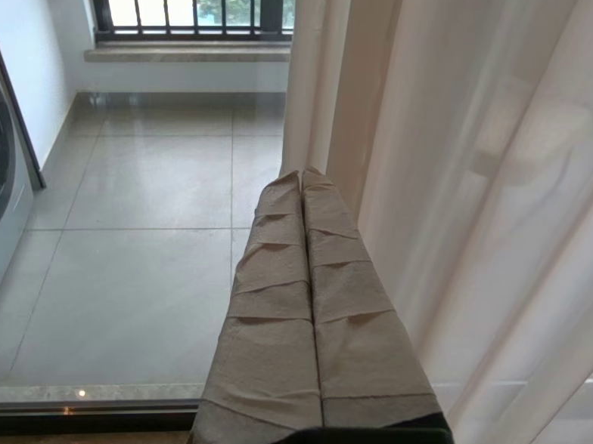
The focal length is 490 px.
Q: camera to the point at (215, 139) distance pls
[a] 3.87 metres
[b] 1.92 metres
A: b
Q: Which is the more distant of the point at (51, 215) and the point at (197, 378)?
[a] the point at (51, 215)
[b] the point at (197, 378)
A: a
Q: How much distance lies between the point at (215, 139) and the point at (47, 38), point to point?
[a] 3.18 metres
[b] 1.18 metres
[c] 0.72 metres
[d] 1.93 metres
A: c
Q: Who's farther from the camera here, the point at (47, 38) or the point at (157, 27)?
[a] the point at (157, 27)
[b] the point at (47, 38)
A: a
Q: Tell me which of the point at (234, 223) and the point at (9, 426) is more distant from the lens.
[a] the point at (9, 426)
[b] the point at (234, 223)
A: b
